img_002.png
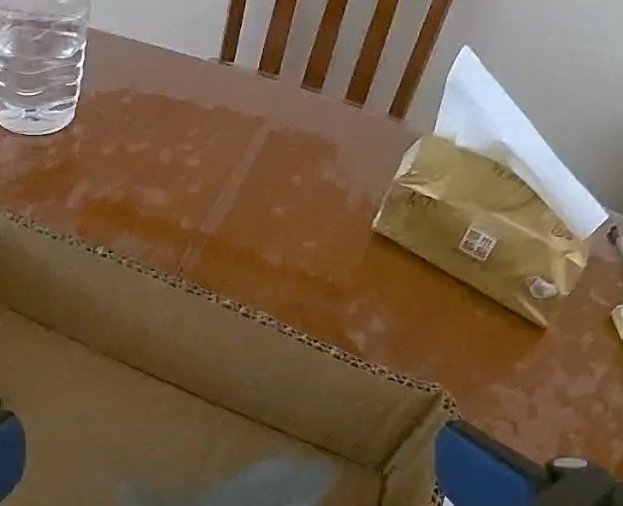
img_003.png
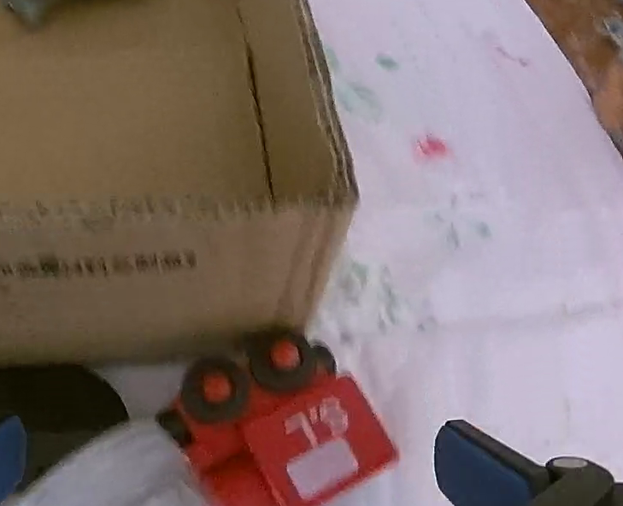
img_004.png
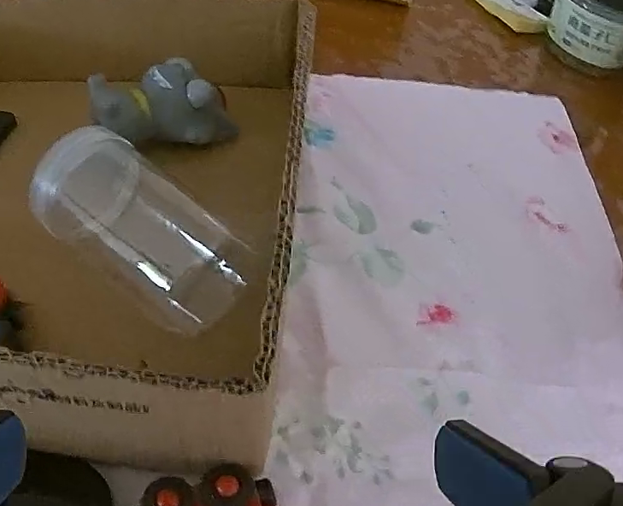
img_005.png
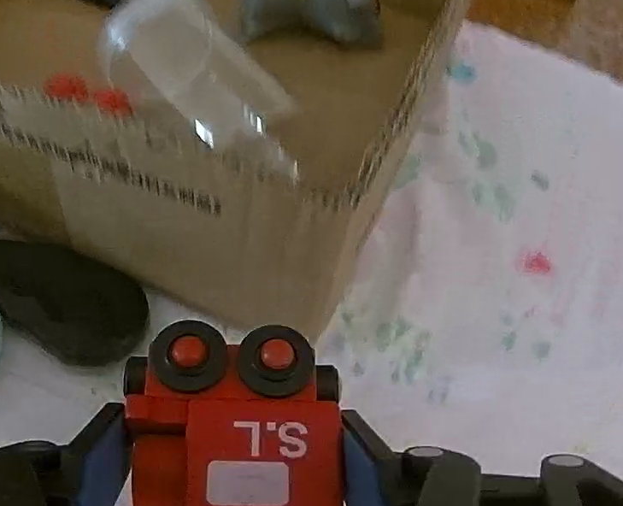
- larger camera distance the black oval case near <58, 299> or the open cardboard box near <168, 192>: the black oval case
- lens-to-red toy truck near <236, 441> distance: 12.4 cm
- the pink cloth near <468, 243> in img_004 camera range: 32.4 cm
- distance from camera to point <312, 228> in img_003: 14.0 cm
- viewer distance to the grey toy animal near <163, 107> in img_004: 30.8 cm
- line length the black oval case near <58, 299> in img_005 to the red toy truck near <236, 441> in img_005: 11.6 cm
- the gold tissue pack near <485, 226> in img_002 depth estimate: 37.0 cm
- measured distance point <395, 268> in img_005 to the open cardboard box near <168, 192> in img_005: 10.8 cm
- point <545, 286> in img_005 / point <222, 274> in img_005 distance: 14.2 cm
